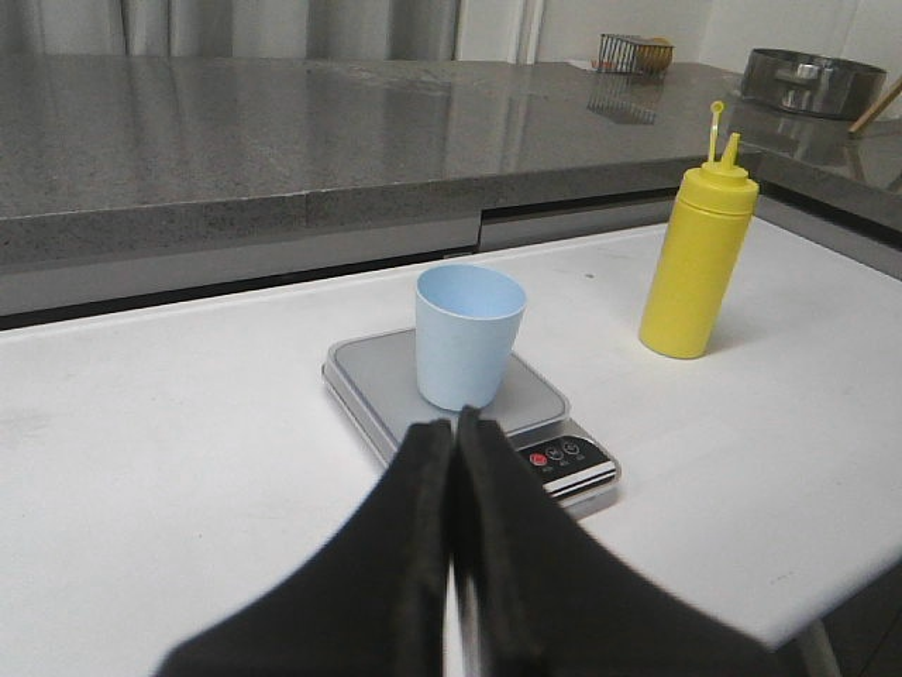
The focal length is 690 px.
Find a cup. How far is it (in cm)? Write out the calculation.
Position in the image: (453, 373)
Endpoints: (416, 337), (515, 337)
Size in the image = 515 − 416 = 99 px
True size ≈ 6.4 cm
Depth = focal length × true size ÷ size in the image = 690 × 6.4 ÷ 99 = 44.6 cm
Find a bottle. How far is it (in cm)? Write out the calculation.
Position in the image: (719, 193)
Endpoints: (664, 354), (738, 134)
Size in the image = √((738 − 664)² + (354 − 134)²) = 232 px
True size ≈ 20.1 cm
Depth = focal length × true size ÷ size in the image = 690 × 20.1 ÷ 232 = 59.8 cm
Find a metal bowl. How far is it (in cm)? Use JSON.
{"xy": [815, 85], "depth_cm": 125.1}
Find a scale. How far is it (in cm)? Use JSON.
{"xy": [368, 373], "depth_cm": 50.0}
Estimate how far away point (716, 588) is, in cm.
41.1
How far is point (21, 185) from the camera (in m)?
0.572
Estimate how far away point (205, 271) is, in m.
0.629
